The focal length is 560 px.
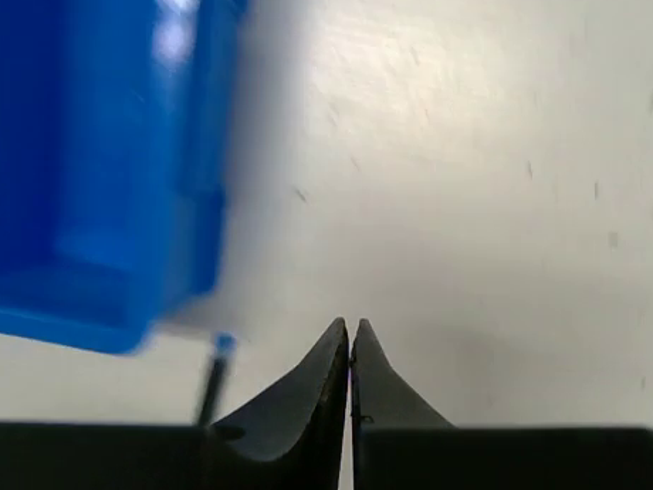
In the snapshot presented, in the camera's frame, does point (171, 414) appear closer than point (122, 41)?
No

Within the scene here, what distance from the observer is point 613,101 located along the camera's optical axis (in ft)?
0.805

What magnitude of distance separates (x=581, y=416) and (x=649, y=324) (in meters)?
0.057

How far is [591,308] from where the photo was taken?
10.17 inches

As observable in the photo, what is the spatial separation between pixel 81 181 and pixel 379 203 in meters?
0.149

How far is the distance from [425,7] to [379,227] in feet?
0.337

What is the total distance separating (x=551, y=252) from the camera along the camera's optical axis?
0.848 feet

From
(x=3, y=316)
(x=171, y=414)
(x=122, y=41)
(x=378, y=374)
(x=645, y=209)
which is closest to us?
(x=378, y=374)

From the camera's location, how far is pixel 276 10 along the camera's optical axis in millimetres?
266

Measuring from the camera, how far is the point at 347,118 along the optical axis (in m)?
0.267

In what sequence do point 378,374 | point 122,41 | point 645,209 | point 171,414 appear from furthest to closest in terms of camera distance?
point 171,414 → point 122,41 → point 645,209 → point 378,374

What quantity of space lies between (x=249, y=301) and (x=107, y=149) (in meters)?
0.101

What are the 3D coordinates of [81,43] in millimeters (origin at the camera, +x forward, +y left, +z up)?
(277, 116, 95)

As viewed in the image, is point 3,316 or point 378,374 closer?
point 378,374

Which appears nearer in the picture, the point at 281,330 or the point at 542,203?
the point at 542,203

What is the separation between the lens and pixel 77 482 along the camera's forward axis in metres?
0.033

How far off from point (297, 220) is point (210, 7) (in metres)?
0.106

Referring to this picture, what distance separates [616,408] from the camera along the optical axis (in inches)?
10.31

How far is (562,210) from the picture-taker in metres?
0.255

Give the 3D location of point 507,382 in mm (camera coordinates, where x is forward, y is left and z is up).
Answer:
(269, -91, -69)

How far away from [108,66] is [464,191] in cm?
18.0

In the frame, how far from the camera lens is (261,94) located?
27.2cm

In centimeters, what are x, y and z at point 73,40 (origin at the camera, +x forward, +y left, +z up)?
(27.6, 11.9, 9.6)
